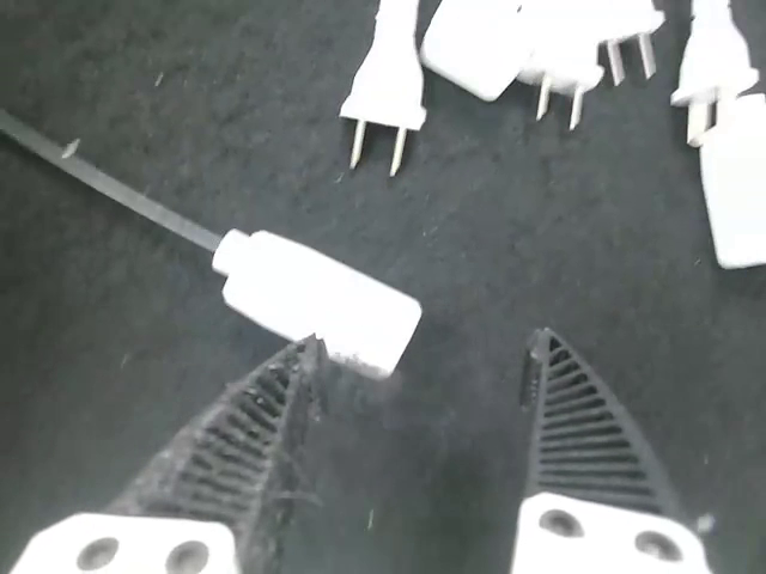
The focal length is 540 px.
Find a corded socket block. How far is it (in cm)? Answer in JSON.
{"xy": [317, 300], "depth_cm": 14.4}
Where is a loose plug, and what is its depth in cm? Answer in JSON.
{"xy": [385, 90], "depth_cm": 15.9}
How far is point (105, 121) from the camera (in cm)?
16.1
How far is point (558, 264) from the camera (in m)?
0.181
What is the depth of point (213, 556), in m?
0.071
